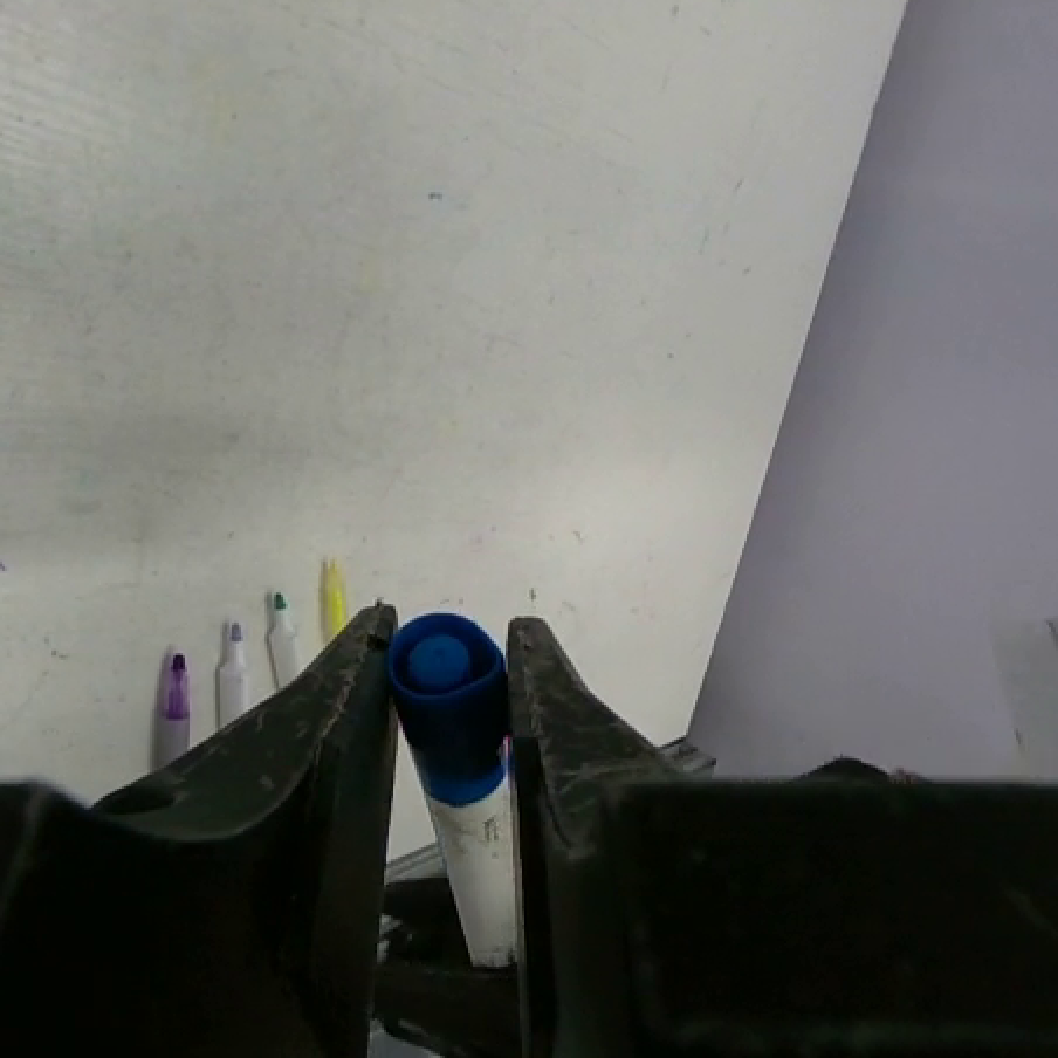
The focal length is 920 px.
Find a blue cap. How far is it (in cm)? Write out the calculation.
Pixel: (445, 668)
Edge pixels: (443, 613), (455, 805)
Size in the image = sqrt((455 - 443)^2 + (805 - 613)^2) = 192 px
True size ≈ 2.7 cm
Depth = focal length * true size / size in the image = 920 * 2.7 / 192 = 12.9 cm
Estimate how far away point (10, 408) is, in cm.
27.7
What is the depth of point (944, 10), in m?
0.660
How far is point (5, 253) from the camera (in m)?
0.262
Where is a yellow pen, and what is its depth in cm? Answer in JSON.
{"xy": [331, 602], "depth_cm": 40.1}
